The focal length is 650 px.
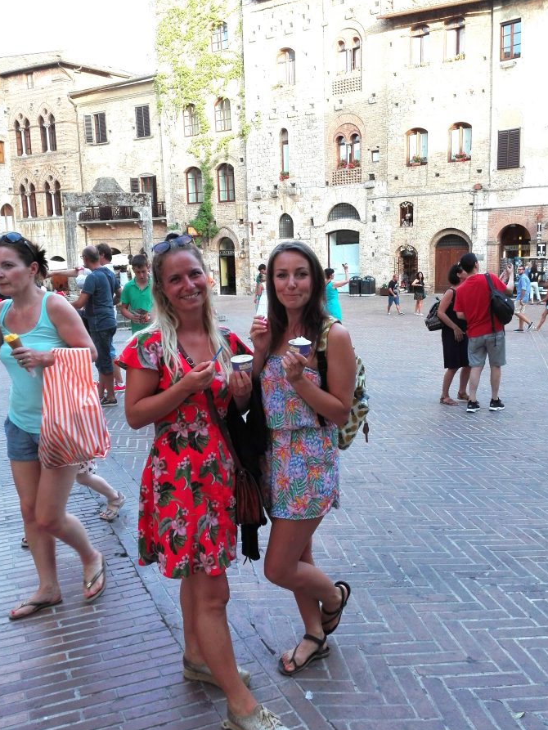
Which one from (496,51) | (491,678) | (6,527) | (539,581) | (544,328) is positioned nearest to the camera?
(491,678)

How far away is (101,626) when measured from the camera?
11.2 feet

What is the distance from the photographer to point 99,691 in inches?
115

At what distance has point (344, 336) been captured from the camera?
2.63 meters

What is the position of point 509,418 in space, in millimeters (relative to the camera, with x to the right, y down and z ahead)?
(2766, 623, 7651)

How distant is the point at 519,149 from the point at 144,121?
20.6 metres

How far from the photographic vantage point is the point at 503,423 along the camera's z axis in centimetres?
740

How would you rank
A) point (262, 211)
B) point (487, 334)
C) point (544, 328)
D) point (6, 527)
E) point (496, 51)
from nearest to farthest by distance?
point (6, 527) < point (487, 334) < point (544, 328) < point (496, 51) < point (262, 211)

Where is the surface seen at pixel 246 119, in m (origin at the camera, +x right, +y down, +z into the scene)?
(-1.41, -12.63, 33.21)

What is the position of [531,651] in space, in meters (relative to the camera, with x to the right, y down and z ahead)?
(1.24, 1.38, 3.16)

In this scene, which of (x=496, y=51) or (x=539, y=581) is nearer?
(x=539, y=581)

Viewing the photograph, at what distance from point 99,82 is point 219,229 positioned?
532 inches

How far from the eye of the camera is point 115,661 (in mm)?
3117

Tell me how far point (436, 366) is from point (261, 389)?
29.8 feet

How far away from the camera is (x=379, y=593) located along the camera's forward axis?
3.73 meters

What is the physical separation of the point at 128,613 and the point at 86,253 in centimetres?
515

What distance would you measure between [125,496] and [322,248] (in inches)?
1090

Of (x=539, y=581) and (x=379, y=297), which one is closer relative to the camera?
(x=539, y=581)

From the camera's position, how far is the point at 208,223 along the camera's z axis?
1391 inches

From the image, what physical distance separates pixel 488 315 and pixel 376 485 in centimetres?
310

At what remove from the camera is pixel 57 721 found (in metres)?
2.73

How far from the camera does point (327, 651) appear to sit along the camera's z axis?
3141mm
